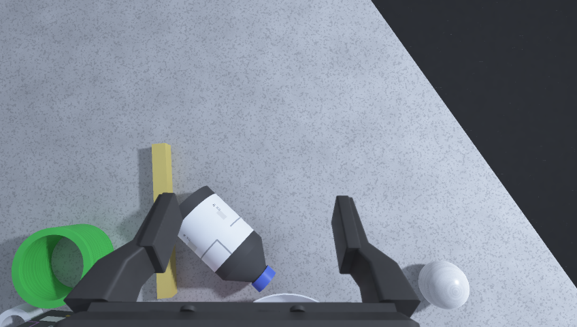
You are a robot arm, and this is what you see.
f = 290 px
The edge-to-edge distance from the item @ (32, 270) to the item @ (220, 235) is 93 mm.
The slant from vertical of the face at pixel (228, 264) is 76°.
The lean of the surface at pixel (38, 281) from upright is 0°.
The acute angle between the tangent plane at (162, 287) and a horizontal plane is 0°.
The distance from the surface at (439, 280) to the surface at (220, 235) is 263 mm.
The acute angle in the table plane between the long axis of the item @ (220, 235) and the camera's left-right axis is 43°.
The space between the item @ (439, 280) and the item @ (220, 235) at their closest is 182 mm.
